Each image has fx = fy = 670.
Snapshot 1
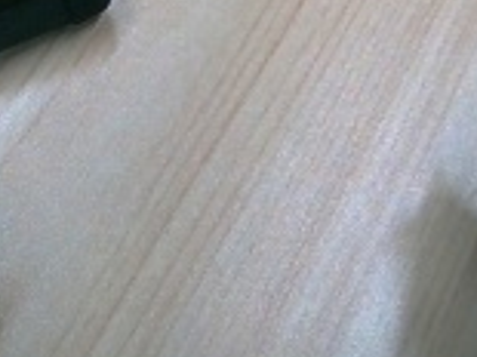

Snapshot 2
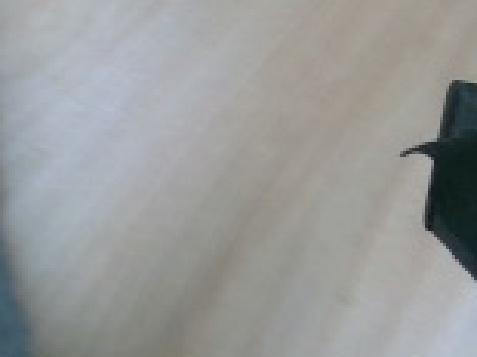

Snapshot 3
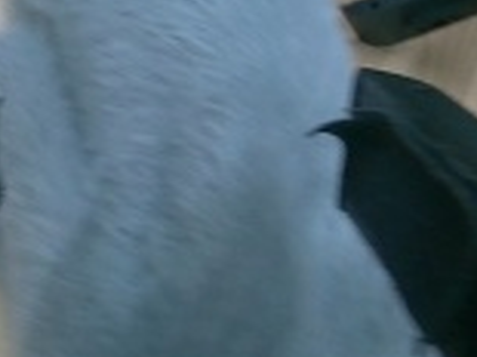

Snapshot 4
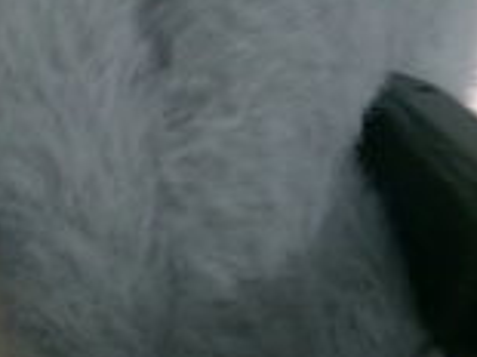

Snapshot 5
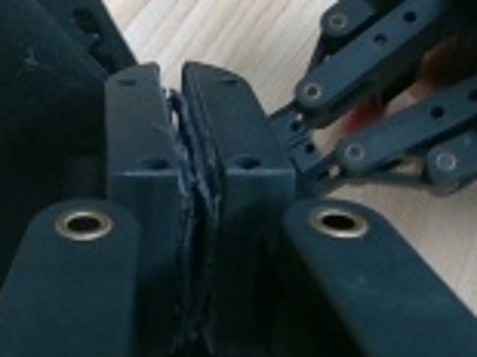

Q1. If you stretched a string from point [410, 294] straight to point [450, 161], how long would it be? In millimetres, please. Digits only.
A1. 116

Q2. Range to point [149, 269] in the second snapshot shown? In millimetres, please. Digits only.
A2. 181

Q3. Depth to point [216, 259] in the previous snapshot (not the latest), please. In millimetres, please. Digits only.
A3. 85

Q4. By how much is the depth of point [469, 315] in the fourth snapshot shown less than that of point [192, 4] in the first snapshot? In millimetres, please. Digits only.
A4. 25

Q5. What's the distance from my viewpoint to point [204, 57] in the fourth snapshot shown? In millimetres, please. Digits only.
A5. 83

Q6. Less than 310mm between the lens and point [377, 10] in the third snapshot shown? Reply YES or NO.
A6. YES

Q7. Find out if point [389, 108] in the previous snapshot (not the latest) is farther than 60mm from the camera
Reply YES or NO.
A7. YES

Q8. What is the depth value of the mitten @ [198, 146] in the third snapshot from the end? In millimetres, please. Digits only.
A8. 136

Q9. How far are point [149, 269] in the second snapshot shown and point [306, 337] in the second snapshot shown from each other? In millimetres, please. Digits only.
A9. 44

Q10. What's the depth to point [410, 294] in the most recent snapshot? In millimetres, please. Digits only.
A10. 69

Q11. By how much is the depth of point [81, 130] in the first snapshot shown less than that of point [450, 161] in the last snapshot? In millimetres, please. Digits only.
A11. 80

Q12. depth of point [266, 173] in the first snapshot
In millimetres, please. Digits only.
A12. 102

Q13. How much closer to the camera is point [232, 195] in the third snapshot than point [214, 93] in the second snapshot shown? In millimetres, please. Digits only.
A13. 67

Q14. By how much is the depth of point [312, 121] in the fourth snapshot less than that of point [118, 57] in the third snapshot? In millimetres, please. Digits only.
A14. 47

